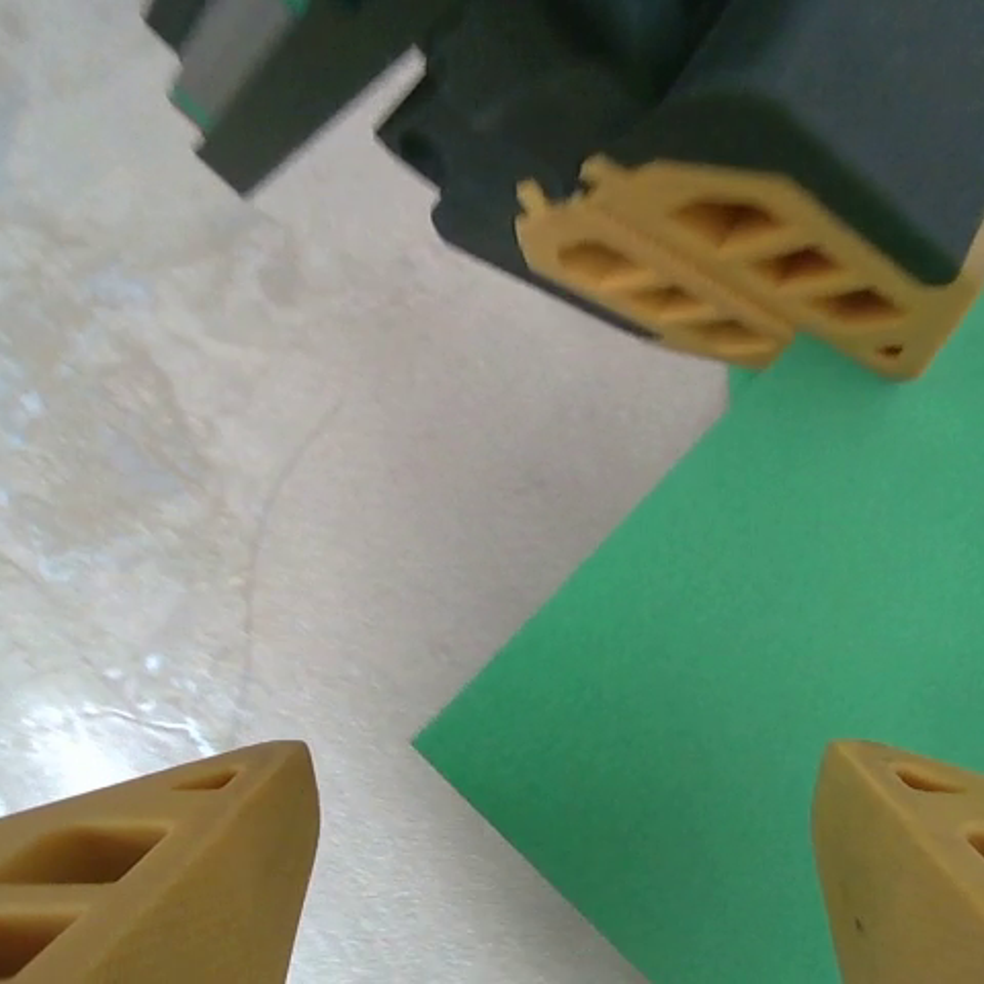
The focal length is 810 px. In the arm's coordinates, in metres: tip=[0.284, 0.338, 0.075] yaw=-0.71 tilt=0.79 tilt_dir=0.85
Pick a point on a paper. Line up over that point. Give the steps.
Paper: at (894, 595)
Spot straight below the gripper: (566, 778)
Gap right in the picture ~ 0.046 m
Gap up in the picture ~ 0.023 m
Picture right, in the arm's axes = (cos(yaw), sin(yaw)) = (cos(-0.71), sin(-0.71)) = (0.758, -0.652)
Picture up, in the arm's axes = (-sin(yaw), cos(yaw)) = (0.652, 0.758)
Move = gap right * picture right + gap up * picture up = 0.046 * (0.758, -0.652) + 0.023 * (0.652, 0.758) = (0.050, -0.013) m
New position = tip + move = (0.284, 0.338) + (0.050, -0.013) = (0.334, 0.325) m
Distance to move = sqrt(0.050**2 + (-0.013)**2) = 0.052 m
Lined up already (within 0.02 m)? 0.052 >= 0.02, so no
